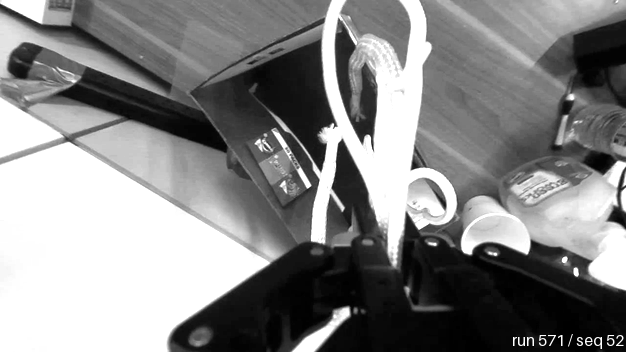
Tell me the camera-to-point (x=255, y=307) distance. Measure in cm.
9.3 centimeters
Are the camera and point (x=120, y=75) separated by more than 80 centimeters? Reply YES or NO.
NO
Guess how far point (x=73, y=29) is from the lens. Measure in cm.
59.6 centimeters
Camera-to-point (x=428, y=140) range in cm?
58.2 centimeters
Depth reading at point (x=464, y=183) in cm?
60.0 centimeters
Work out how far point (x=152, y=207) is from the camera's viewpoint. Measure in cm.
37.1 centimeters
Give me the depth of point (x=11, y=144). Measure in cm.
33.4 centimeters
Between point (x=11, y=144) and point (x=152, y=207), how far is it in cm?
13.6 centimeters
